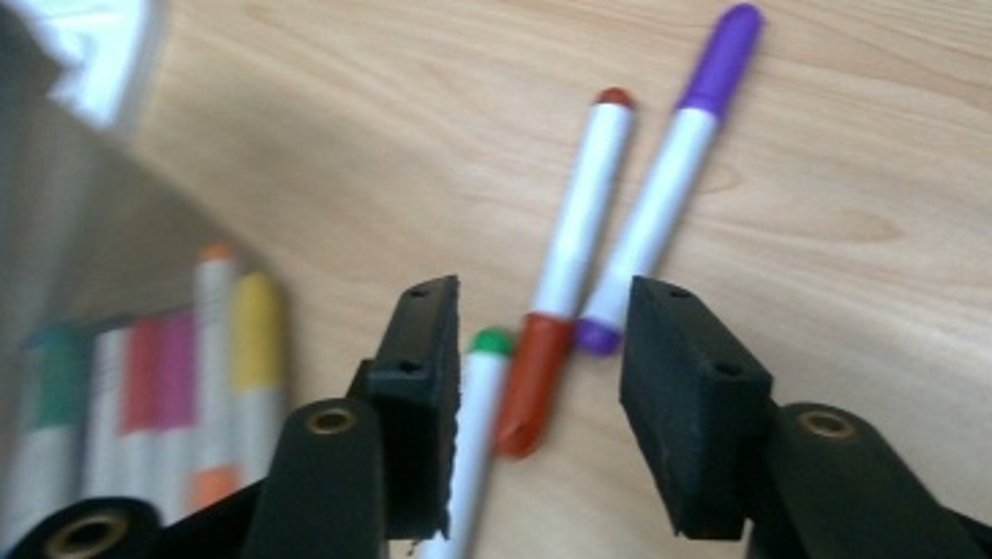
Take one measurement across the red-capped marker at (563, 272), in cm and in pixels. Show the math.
Actual size ≈ 13.5 cm
Edges: (511, 457), (617, 87)
Size in pixels = √((617 - 511)² + (457 - 87)²) = 385 px
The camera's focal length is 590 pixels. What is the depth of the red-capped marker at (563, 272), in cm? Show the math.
Distance from the camera = focal length · actual size / size in pixels = 590 · 13.5 / 385 = 20.7 cm
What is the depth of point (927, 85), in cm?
19.5
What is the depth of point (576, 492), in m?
0.191
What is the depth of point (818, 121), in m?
0.202
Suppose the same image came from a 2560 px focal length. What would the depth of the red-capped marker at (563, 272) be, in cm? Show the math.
Distance from the camera = focal length · actual size / size in pixels = 2560 · 13.5 / 385 = 89.8 cm
